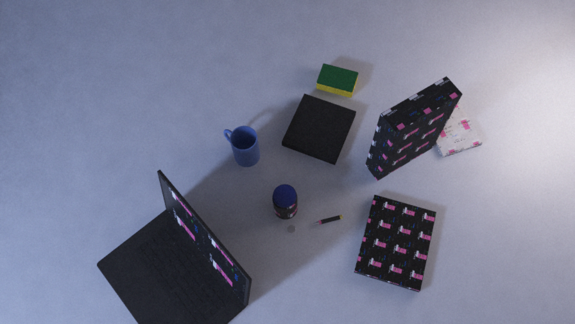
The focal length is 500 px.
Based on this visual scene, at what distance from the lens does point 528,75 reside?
4.919ft

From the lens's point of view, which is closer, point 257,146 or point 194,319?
point 194,319

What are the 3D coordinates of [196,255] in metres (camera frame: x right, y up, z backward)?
(-0.233, -0.240, -1.283)

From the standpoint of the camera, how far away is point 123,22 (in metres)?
1.613

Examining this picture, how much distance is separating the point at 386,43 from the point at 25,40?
1140mm

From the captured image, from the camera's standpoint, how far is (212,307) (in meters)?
1.228

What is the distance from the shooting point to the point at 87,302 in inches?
49.31

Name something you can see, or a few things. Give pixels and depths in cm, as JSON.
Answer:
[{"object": "sponge", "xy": [337, 80], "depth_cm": 146.3}, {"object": "jar", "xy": [285, 202], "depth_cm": 123.7}, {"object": "mug", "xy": [242, 142], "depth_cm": 140.6}, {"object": "box", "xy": [319, 128], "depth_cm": 140.8}]

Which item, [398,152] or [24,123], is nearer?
[398,152]

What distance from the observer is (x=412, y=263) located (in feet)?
4.116

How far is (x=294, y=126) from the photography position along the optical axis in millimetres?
1413

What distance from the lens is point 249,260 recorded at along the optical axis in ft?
4.223

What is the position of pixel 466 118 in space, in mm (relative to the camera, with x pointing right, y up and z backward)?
(513, 124, -1428)

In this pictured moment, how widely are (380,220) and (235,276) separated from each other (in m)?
0.412

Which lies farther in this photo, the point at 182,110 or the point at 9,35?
the point at 9,35

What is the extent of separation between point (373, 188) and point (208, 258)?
1.560ft

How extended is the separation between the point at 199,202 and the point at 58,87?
0.591m

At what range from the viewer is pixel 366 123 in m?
1.444
